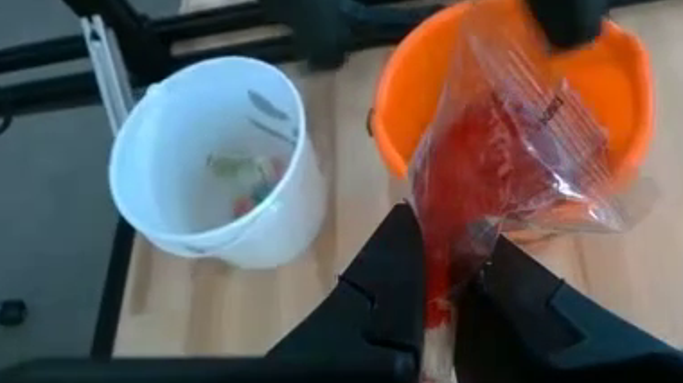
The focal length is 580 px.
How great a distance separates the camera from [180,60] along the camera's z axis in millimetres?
603

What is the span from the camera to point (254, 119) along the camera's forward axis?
496 millimetres

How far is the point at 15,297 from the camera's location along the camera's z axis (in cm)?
155.4

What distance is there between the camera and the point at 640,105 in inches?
12.56

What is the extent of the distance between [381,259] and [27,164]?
76.03 inches

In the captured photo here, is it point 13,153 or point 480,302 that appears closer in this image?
point 480,302

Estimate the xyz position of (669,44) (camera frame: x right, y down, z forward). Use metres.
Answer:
(0.283, -0.126, 0.473)

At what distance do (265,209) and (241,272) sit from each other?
0.134 metres

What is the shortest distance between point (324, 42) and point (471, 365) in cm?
4.8

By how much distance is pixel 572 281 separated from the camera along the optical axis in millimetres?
417

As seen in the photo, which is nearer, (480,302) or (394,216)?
(480,302)

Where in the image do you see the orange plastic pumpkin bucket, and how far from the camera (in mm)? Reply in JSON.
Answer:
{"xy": [412, 106], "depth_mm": 401}

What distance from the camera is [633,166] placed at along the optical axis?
305mm

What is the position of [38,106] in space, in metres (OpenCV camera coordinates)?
(-0.325, -0.092, 0.653)

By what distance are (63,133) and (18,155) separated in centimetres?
14.4

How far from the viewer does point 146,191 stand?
45.0 cm

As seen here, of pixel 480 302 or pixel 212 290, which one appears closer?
pixel 480 302

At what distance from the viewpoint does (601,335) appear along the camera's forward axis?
6.1 centimetres
